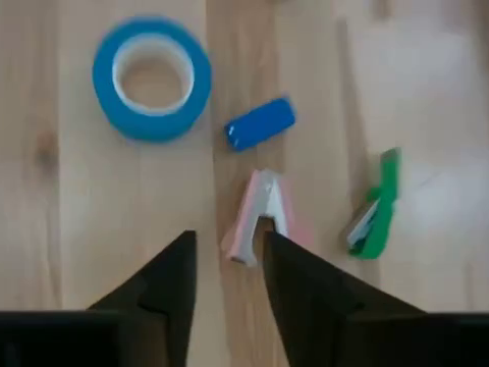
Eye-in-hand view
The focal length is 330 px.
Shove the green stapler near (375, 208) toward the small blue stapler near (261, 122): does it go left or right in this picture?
left
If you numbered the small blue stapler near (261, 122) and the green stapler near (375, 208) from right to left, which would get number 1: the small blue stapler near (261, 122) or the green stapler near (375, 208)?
the green stapler
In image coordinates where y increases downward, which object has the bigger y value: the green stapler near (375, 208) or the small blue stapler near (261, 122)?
the green stapler
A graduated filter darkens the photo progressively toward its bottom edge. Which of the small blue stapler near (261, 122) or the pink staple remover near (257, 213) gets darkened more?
the pink staple remover
